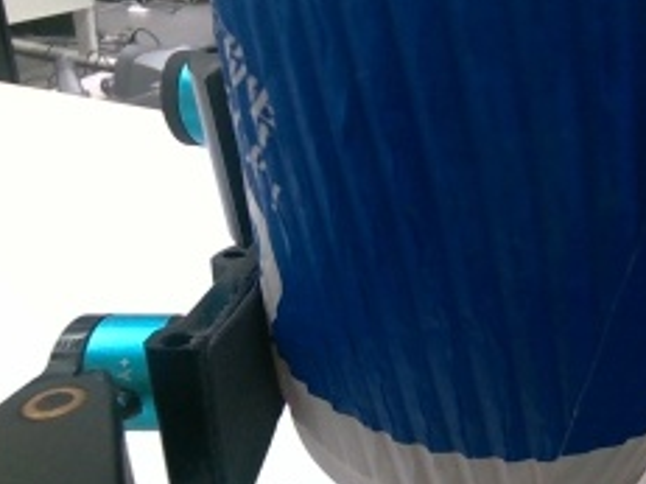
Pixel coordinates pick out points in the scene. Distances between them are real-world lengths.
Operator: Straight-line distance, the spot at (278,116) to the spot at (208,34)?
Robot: 3390 mm.
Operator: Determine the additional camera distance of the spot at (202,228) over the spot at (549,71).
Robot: 325 mm.
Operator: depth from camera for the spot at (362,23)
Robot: 62 mm.
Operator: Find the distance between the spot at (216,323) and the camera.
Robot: 84 mm.
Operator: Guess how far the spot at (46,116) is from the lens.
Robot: 517 mm.
